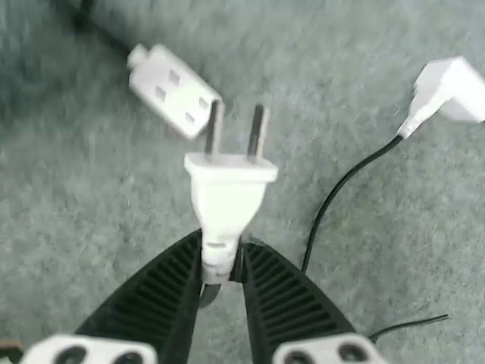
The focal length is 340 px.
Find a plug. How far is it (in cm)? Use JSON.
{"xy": [228, 182], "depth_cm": 10.4}
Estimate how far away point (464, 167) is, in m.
0.276
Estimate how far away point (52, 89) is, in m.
0.199
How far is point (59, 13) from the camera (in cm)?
19.2
